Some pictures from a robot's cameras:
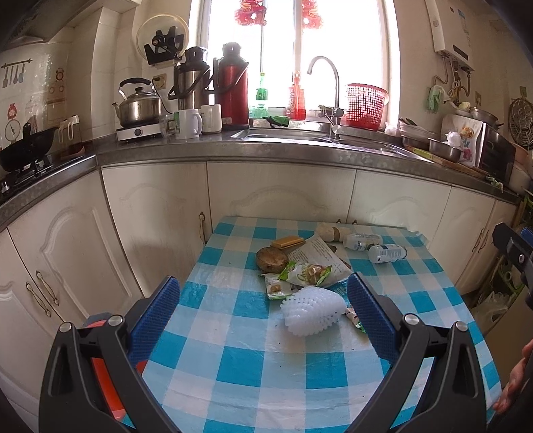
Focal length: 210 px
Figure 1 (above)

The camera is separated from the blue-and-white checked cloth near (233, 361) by twenty-two centimetres.
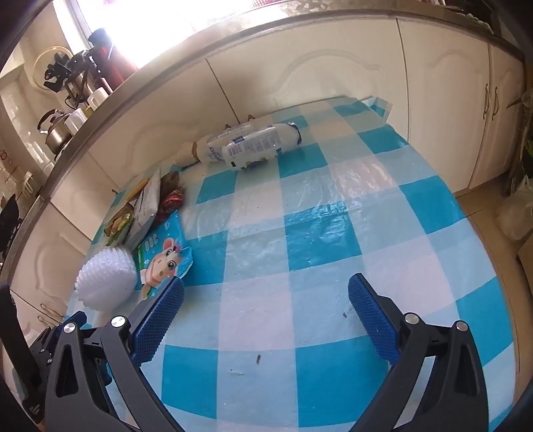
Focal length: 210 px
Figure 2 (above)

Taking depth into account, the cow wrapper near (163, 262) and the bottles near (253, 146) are sixteen centimetres apart.
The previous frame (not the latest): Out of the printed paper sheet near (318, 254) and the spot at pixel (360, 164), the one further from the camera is the spot at pixel (360, 164).
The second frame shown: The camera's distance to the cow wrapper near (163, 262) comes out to eighteen centimetres.
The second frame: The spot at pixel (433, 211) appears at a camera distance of thirteen centimetres.
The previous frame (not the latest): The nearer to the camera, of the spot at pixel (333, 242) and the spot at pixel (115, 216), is the spot at pixel (333, 242).
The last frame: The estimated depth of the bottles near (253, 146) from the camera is twenty-three centimetres.
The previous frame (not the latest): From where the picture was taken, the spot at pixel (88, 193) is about fifty centimetres away.
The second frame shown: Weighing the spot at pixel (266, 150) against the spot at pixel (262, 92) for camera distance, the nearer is the spot at pixel (266, 150).
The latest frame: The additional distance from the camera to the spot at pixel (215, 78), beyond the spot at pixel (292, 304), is nineteen centimetres.
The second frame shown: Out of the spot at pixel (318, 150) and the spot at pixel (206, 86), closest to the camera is the spot at pixel (318, 150).
